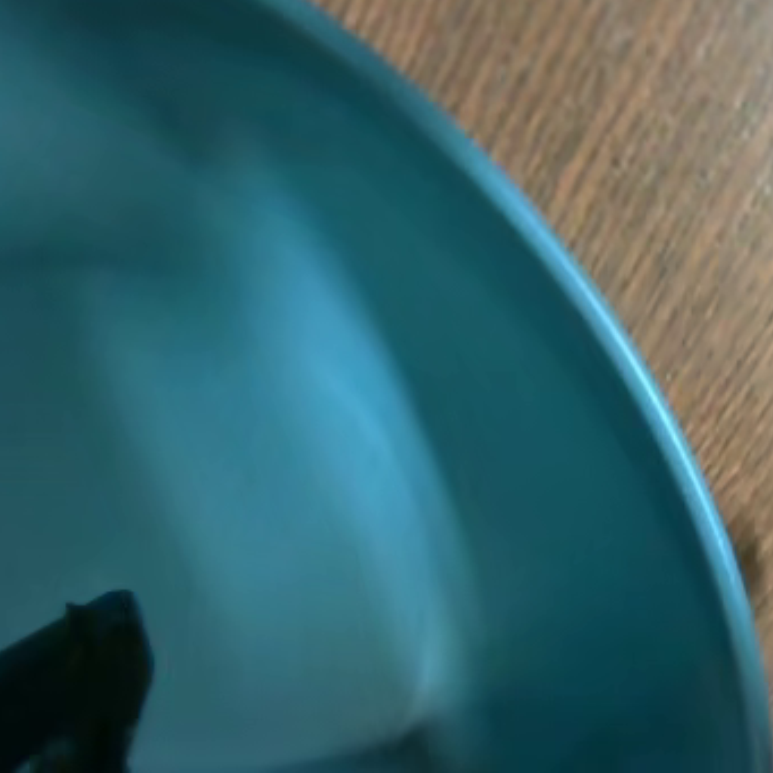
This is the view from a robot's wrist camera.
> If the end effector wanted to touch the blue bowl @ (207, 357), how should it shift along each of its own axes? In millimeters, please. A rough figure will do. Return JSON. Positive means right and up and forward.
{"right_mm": -47, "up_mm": 22, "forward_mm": 38}
